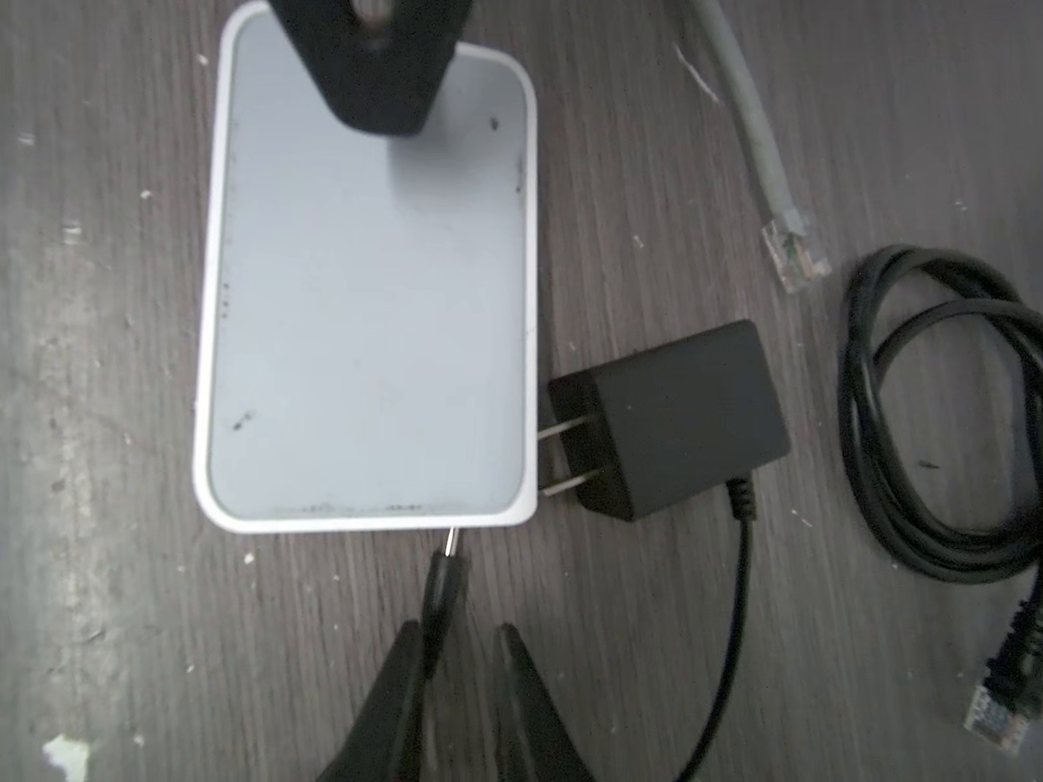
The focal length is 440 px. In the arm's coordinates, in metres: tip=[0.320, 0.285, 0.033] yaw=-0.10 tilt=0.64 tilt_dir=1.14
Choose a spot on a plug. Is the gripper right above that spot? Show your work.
Plug: at (444, 576)
Spot straight below the gripper: (438, 615)
Error right in the picture ≈ 0.001 m
Error up in the picture ≈ 0.008 m
Picture right, in the arm's axes = (cos(yaw), sin(yaw)) = (cos(-0.10), sin(-0.10)) = (0.995, -0.100)
Picture up, in the arm's axes = (-sin(yaw), cos(yaw)) = (0.100, 0.995)
Move = error right × picture right + error up × picture up = 0.001 × (0.995, -0.100) + 0.008 × (0.100, 0.995) = (0.002, 0.008) m
New position = tip + move = (0.320, 0.285) + (0.002, 0.008) = (0.322, 0.293) m
Distance to move = √(0.002² + 0.008²) = 0.008 m
Lined up (within 0.02 m)? 0.008 < 0.02, so yes
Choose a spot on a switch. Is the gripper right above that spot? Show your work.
Switch: at (370, 303)
Spot straight below the gripper: (438, 615)
Error right in the picture ≈ -0.020 m
Error up in the picture ≈ 0.067 m
Picture right, in the arm's axes = (cos(yaw), sin(yaw)) = (cos(-0.10), sin(-0.10)) = (0.995, -0.100)
Picture up, in the arm's axes = (-sin(yaw), cos(yaw)) = (0.100, 0.995)
Move = error right × picture right + error up × picture up = -0.020 × (0.995, -0.100) + 0.067 × (0.100, 0.995) = (-0.013, 0.069) m
New position = tip + move = (0.320, 0.285) + (-0.013, 0.069) = (0.307, 0.354) m
Distance to move = √((-0.013)² + 0.069²) = 0.070 m
Lined up (within 0.02 m)? 0.070 ≥ 0.02, so no
